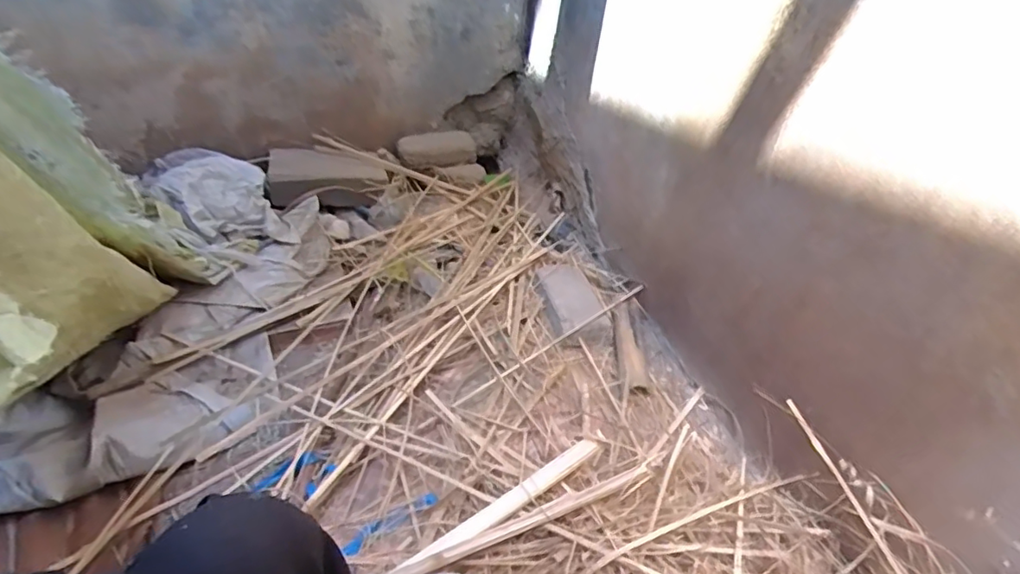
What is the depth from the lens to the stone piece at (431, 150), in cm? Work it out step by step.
Edges: (397, 153), (476, 146)
Actual span across the line of sight ≈ 21.5 cm
Apparent span = sqrt((476 - 397)^2 + (153 - 146)^2) = 79 px
Focal length ≈ 560 px
Depth = focal length * actual span / apparent span = 560 * 21.5 / 79 = 152.4 cm
